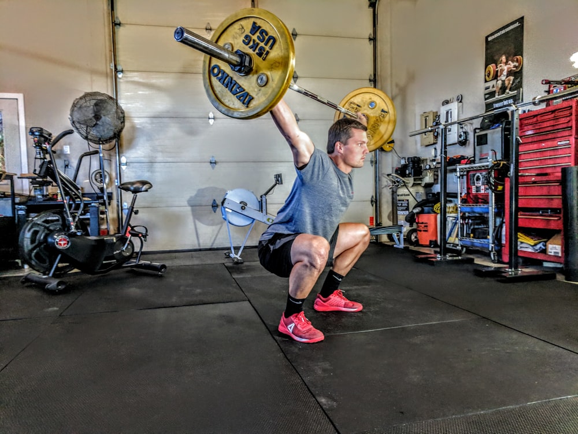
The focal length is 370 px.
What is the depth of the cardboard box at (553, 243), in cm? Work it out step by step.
Opposite edges: (558, 233), (558, 256)
True size ≈ 20.0 cm
Apparent size = 256 − 233 = 23 px
Distance from the camera = focal length × true size / apparent size = 370 × 20.0 / 23 = 321.7 cm
